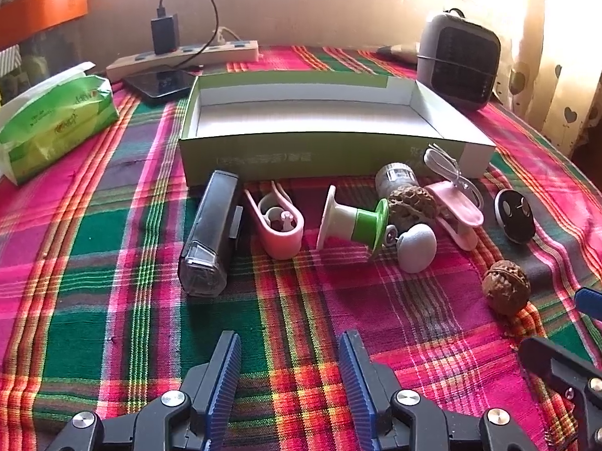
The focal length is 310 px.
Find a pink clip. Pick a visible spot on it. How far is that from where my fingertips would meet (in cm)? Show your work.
Where the fingertips would meet: pixel (289, 341), depth ≈ 13.1 cm
Pink clip: pixel (274, 208), depth ≈ 16.4 cm
Forward = object depth - fingertip depth = 16.4 - 13.1 = 3.3 cm
Right of the fingertips ≈ -0.8 cm
Down from the fingertips ≈ -6.3 cm
Straight-line distance = sqrt(forward^2 + right^2 + down^2) = sqrt(3.3^2 + (-0.8)^2 + (-6.3)^2) = 7.2 cm
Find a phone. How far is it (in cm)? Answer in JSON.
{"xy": [163, 86], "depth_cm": 30.8}
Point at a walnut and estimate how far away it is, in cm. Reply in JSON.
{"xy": [506, 285], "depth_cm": 13.0}
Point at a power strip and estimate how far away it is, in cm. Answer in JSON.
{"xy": [238, 50], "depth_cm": 39.4}
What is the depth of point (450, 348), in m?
0.13
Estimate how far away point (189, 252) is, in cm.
12.5
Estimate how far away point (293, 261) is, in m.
0.16
